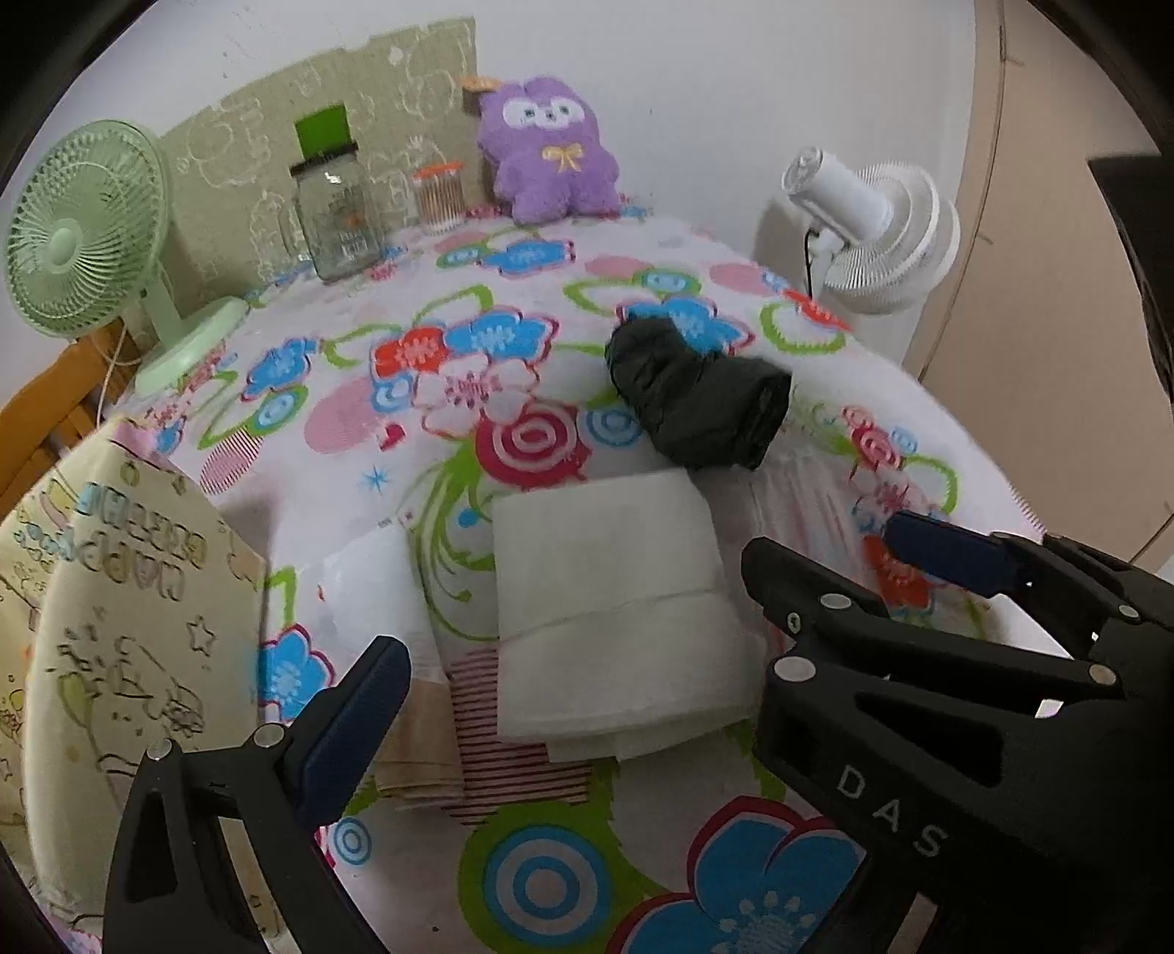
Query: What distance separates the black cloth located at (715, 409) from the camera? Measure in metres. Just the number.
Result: 0.146
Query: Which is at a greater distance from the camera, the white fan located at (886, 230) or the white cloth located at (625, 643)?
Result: white fan
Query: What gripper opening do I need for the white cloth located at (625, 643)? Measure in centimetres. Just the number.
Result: 6.5
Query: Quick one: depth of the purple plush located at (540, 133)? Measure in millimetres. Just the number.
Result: 336
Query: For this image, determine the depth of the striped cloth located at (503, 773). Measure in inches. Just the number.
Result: 4.5
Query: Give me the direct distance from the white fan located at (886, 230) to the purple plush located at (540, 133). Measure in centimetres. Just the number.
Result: 48.7
